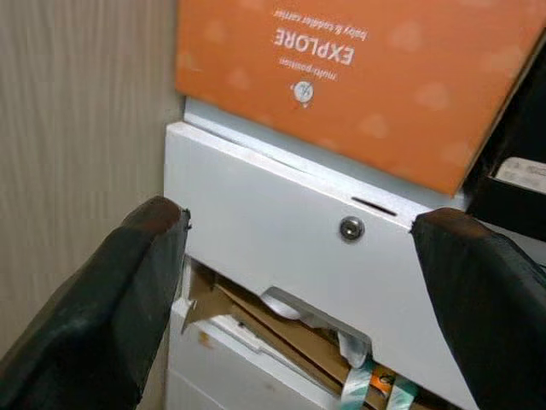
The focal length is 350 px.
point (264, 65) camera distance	32 centimetres
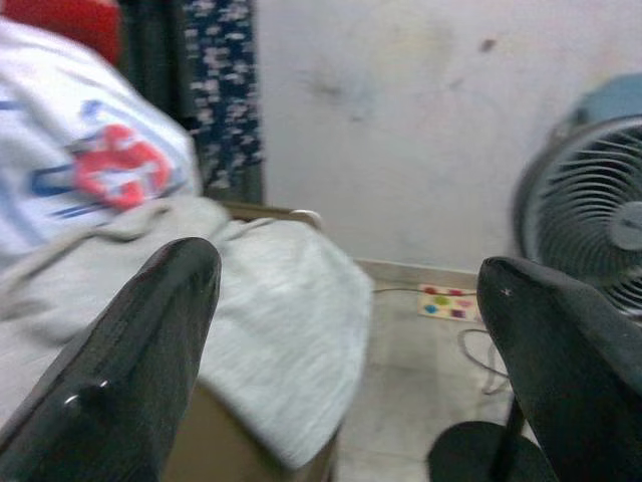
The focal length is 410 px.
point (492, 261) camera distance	10 centimetres
